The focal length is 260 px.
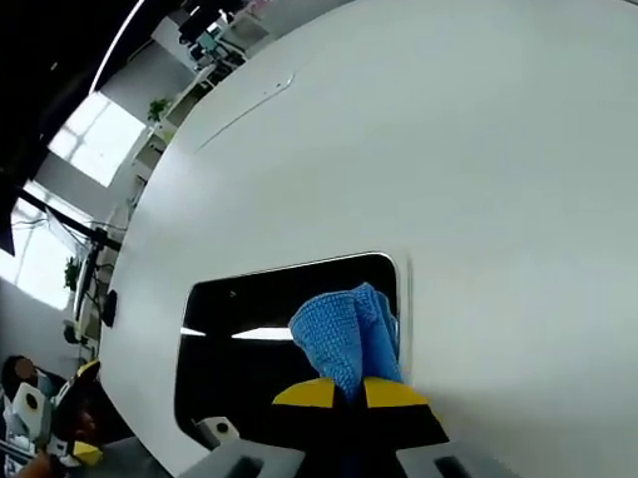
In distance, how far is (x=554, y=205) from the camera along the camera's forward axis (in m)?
0.104

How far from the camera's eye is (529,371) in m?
0.081

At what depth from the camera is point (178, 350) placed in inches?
9.45

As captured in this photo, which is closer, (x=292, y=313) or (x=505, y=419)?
(x=505, y=419)

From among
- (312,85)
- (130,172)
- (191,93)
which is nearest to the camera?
(312,85)

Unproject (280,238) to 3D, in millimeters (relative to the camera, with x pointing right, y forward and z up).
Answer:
(-32, 215, 1)

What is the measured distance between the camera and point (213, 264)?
0.260m

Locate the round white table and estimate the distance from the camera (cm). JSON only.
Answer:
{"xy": [509, 144], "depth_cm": 13.6}

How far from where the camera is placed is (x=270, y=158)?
29.3cm

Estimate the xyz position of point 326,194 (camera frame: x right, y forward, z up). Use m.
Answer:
(0.006, 0.208, 0.036)

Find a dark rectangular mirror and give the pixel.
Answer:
[240, 344]

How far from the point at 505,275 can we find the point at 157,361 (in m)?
0.365

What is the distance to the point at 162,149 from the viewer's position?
12.749 ft

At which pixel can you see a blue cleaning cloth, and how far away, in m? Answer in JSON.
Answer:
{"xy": [347, 329], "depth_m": 0.099}

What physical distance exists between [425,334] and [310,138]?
222 millimetres

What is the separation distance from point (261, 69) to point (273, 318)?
69.0cm

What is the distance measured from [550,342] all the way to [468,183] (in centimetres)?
10.5

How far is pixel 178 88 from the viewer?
4.045 metres

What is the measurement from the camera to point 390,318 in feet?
0.394

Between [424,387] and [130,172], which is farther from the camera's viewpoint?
[130,172]
